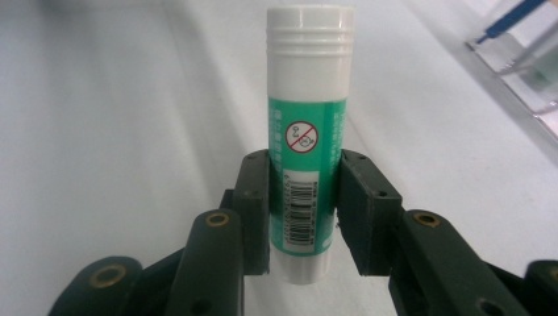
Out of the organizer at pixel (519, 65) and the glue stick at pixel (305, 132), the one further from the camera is the organizer.
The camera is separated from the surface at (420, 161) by 7.1 in.
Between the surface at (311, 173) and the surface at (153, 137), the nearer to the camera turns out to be the surface at (311, 173).
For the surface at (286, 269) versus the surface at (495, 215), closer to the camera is the surface at (286, 269).
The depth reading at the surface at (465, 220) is 6.5 in.
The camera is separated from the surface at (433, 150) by 7.3 in.
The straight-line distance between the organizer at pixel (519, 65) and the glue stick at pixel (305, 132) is 8.9 in.
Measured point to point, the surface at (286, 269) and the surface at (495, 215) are 5.5 in apart.
